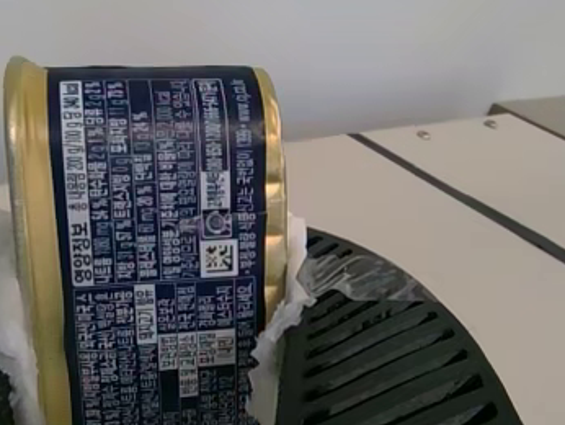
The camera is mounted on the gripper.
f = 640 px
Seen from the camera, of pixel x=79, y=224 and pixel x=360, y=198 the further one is pixel x=360, y=198.
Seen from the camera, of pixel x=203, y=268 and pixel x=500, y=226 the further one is pixel x=500, y=226.
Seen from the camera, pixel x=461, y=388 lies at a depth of 91 mm.
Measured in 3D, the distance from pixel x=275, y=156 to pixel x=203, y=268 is 22 mm.
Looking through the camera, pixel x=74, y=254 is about 100 mm away.
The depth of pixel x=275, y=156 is 108 mm.
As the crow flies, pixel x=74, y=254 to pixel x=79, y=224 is 5 mm.
